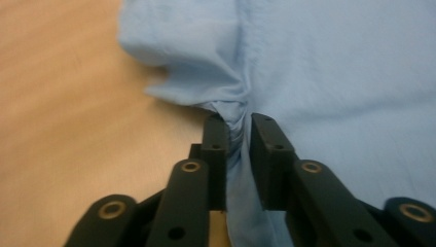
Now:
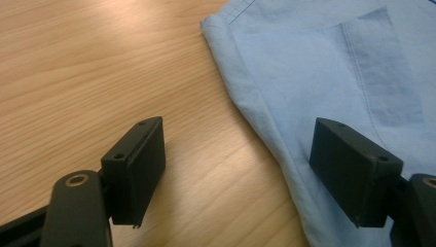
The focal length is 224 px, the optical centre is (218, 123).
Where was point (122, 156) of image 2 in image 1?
on the gripper
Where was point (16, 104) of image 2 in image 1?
[53, 144]
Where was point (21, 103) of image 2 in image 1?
[57, 143]
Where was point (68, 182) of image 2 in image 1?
on the gripper
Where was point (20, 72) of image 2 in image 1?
[50, 106]
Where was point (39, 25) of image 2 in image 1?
[60, 45]
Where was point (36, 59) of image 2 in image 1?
[63, 89]
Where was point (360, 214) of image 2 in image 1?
on the gripper
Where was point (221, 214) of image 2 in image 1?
out of view
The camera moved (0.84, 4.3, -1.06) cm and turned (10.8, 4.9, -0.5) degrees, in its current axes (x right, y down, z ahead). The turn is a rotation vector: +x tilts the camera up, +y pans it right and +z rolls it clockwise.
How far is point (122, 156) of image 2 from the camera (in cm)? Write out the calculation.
Match in image 1: it moves with the camera, so can't triangulate
Estimated depth ≈ 6.5 cm
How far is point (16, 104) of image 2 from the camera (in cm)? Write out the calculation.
Match in image 1: (53, 144)
Lens distortion: small
Corrected for the turn = (53, 144) rotated by (-10.8, -4.9, 0.5) degrees = (14, 189)
Disparity in y = 189 - 104 = 85 px
Pixels from centre = 189 - 123 = 66 px
Depth = (focal length * move down - pixels from centre * move ahead) / disparity = (224 * 4.3 - 66 * (-1.06)) / 85 = (963.2 - (-69.96)) / 85 = 1033.16 / 85 = 12.2 cm
